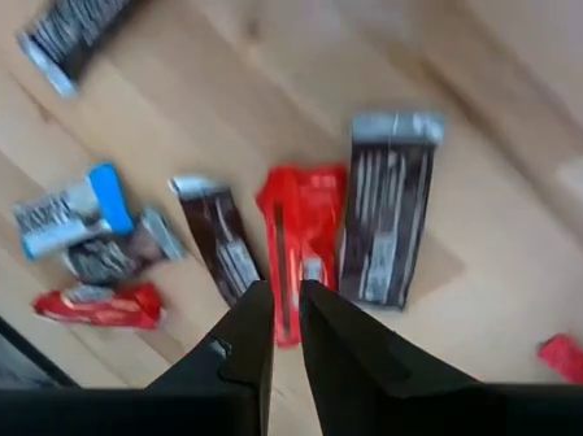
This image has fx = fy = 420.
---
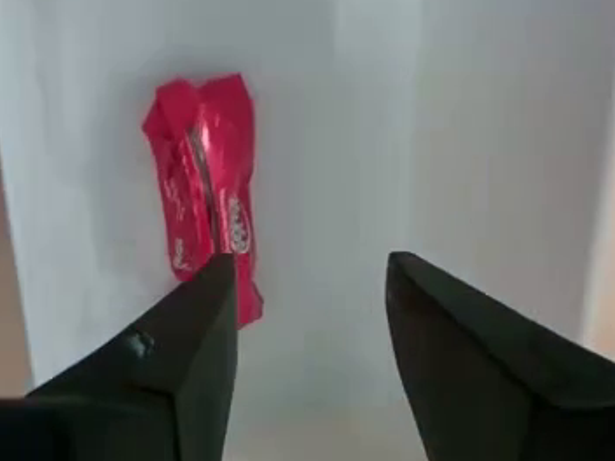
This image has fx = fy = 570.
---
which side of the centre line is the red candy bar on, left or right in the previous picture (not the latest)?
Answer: Left
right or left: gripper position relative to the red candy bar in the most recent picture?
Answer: Right
